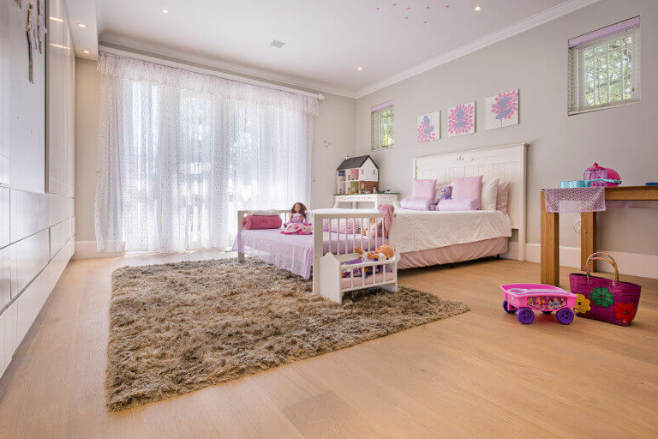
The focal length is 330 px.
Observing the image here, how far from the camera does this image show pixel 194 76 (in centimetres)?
452

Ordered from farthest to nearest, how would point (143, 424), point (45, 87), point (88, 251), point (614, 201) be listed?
1. point (88, 251)
2. point (614, 201)
3. point (45, 87)
4. point (143, 424)

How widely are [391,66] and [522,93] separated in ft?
6.18

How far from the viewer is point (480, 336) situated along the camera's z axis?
66.5 inches

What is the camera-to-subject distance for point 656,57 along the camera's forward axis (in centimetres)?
282

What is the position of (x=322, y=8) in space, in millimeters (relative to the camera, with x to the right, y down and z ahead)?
(-63, -2158, 3413)

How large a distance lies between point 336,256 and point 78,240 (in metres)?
3.43

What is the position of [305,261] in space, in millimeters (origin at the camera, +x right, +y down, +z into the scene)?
(-178, 317, 2545)

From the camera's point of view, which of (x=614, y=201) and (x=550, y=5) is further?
(x=550, y=5)

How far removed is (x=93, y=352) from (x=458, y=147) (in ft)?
14.2

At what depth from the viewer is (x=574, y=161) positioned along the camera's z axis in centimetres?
336

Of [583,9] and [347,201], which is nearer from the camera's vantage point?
[583,9]

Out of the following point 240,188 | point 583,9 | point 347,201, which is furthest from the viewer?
point 347,201

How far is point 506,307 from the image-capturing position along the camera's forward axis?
6.72 feet

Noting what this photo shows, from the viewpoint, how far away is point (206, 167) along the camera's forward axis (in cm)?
460

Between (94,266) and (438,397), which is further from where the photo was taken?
(94,266)

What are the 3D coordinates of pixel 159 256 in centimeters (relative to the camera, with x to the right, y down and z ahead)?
(-207, 46, 412)

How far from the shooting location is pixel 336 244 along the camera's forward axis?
8.44 feet

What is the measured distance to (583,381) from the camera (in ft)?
4.11

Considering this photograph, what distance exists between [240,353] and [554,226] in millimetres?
2355

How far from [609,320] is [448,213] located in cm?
164

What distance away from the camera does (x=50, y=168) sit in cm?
217

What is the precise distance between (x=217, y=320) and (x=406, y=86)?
4563 mm
